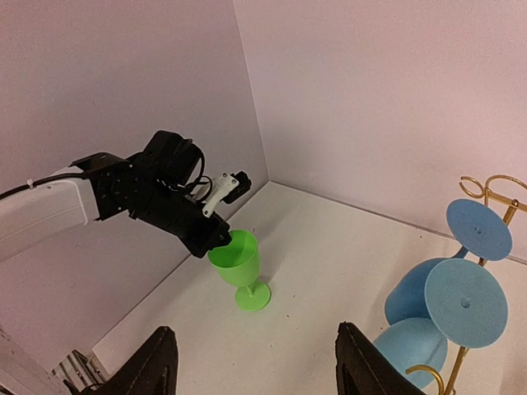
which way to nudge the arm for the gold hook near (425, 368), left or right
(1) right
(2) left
1
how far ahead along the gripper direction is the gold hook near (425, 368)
1.2 centimeters
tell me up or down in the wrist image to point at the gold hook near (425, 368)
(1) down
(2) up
1
